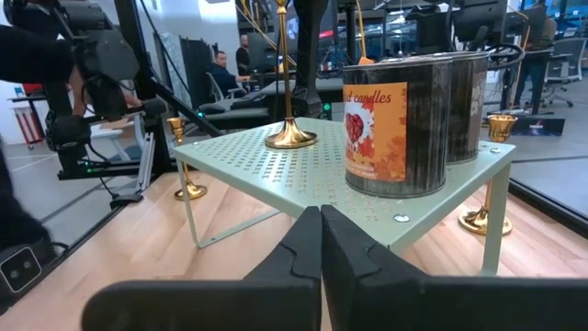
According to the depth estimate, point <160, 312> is 0.037 m from the camera.
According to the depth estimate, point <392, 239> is 0.162 m from the camera.
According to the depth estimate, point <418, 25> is 0.516 m from the camera.
